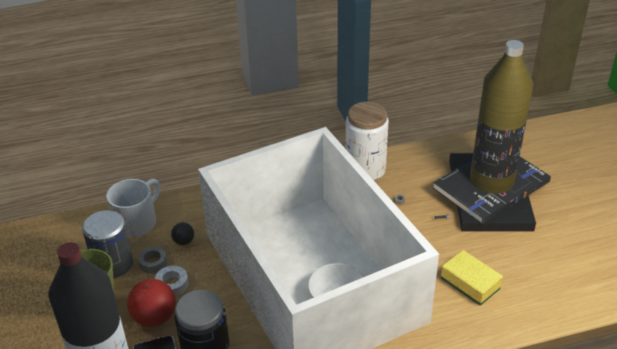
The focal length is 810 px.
I'd like to know the distance between the mug near (132, 195) and the jar near (368, 137).
(A) 1.6 feet
(B) 2.6 feet
(C) 1.0 feet
(D) 4.2 feet
(A)
Farther one, the mug near (132, 195) or point (551, 323)?
(A) the mug near (132, 195)
(B) point (551, 323)
(A)
If you measured straight from point (264, 217) to the bottle near (501, 122) with a ruler, what would you get?
(A) 2.5 feet
(B) 1.6 feet
(C) 4.0 feet
(B)
Relative to the bottle near (501, 122), how far back does point (534, 51) sit?
(A) 3.7 feet
(B) 1.1 feet
(C) 2.1 feet
(D) 6.7 feet
(D)
From this vantage point, how far off is point (327, 125)?
(A) 6.7 feet
(B) 10.3 feet
(C) 4.3 feet
(D) 2.8 feet
(B)
depth of point (264, 217)
(A) 3.7 feet
(B) 7.4 feet
(C) 5.2 feet
(C)
Report the point-to-point distance between point (331, 174) and point (360, 220).
(A) 0.4 feet
(B) 0.6 feet
(A)
Straight-line distance, point (231, 168) to point (551, 323)?
(A) 3.8 feet
(B) 1.1 feet
(C) 2.0 feet
(D) 7.1 feet
(C)
